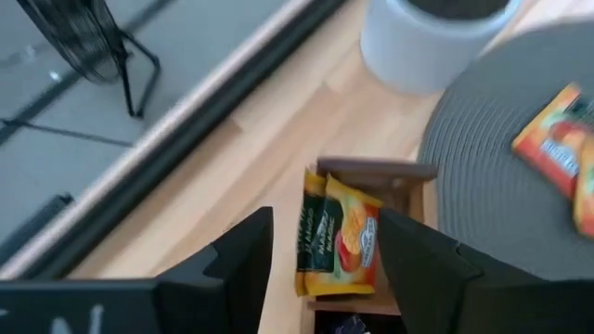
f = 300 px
Query: Quick one: depth of point x=137, y=147 (inches)? Tell me briefly.
Result: Approximately 9.2 in.
Query: Please determine whether point x=432, y=181 is closer to the camera than point x=574, y=164. Answer yes or no.
Result: yes
Query: Depth comparison between point x=288, y=277 and point x=238, y=291: which is farther? Tell me briefly.
Result: Point x=288, y=277, by depth.
